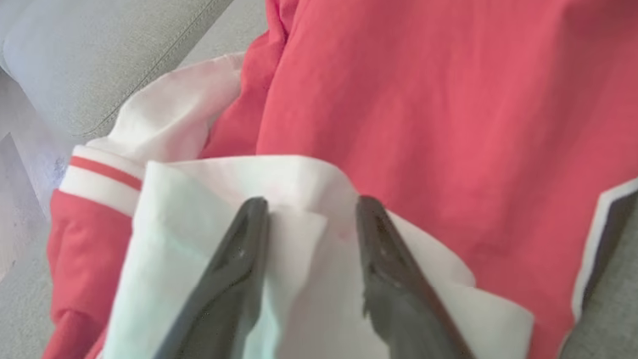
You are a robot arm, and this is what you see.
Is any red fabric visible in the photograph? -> Yes, red fabric is visible in the photograph.
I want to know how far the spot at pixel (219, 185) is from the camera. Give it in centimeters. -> roughly 11.2 centimetres
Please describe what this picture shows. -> Two dark gripper fingers are positioned at white fabric, with red fabric bearing white trim spread over a grey upholstered surface.
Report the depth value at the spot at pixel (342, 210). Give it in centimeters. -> roughly 11.1 centimetres
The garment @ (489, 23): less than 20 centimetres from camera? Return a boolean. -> true
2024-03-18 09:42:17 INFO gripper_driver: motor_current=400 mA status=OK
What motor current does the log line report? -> 400 mA
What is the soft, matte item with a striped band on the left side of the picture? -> It appears to be a piece of fabric, probably a garment.
